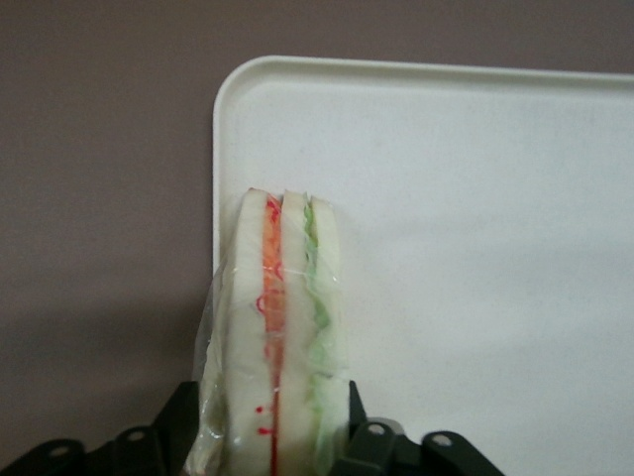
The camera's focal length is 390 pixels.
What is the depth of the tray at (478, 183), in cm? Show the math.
Physical size ≈ 21.9 cm
Edge pixels: (423, 65), (423, 432)
Size in the image = 432 - 65 = 367 px
Distance = focal length · physical size / size in the image = 390 · 21.9 / 367 = 23.3 cm
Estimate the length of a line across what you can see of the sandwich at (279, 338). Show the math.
Physical size ≈ 5.2 cm
Edge pixels: (213, 328), (344, 348)
Size in the image = √((344 - 213)² + (348 - 328)²) = 133 px
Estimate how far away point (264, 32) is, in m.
0.228
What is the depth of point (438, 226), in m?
0.233
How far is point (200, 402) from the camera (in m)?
0.139
